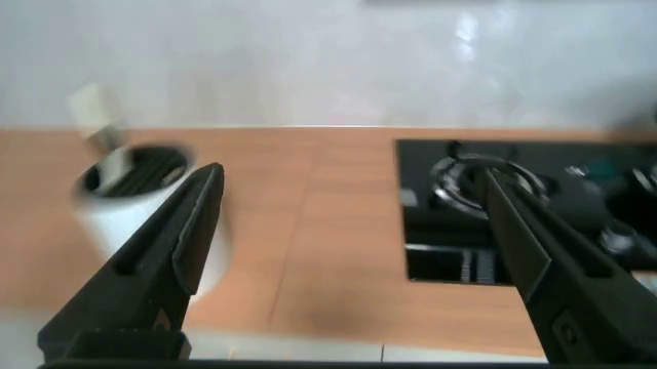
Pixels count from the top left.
I'm trying to tell which is farther from the camera, the point at 74,265 or the point at 360,43.
(1) the point at 360,43
(2) the point at 74,265
Answer:
(1)
How distant is the point at 74,265 from the point at 428,32?
(1) 46.9cm
(2) 83.2cm
(3) 147.4cm
(4) 261.4cm
Answer:
(2)
camera to the point at 461,135 distance pls
(1) 86.1cm
(2) 162.6cm
(3) 45.5cm
(4) 307.3cm
Answer:
(1)
Say the depth of the point at 31,144.
(1) 94.7cm
(2) 49.2cm
Answer:
(1)
which is nearer, the point at 235,203 or the point at 344,123
(1) the point at 235,203
(2) the point at 344,123
Answer:
(1)
